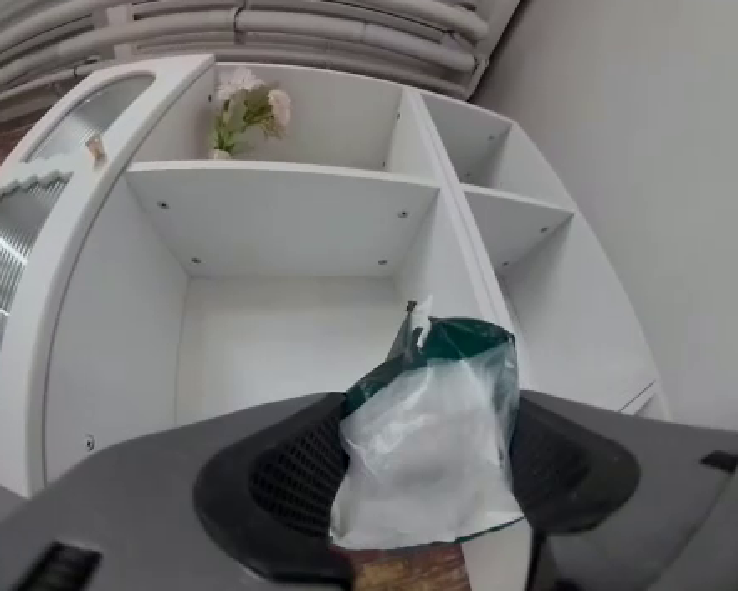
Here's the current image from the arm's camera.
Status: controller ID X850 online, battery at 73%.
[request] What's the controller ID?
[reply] The controller ID is X850.
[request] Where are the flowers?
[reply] On the upper shelf of the white unit
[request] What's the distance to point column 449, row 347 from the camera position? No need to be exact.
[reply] 79 millimetres
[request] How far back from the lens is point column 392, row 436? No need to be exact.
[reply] 76 millimetres
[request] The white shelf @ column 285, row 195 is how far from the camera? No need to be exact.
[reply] 298 millimetres
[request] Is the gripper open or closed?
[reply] The gripper looks closed on a plastic packet.
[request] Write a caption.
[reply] A gripper holds up a clear, white and green packet in front of a mostly empty white shelving unit.
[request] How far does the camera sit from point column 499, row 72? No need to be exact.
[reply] 867 millimetres
